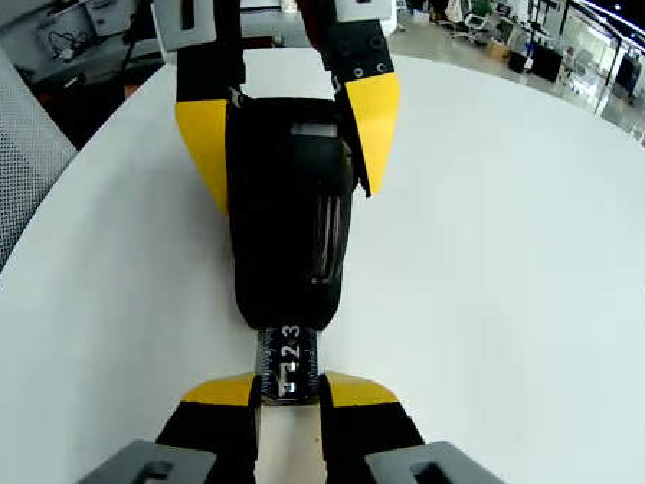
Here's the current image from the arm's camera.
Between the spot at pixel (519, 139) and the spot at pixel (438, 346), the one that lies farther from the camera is the spot at pixel (519, 139).
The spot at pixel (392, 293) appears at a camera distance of 0.159m.
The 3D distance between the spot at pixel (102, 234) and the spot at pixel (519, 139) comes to 0.412m.
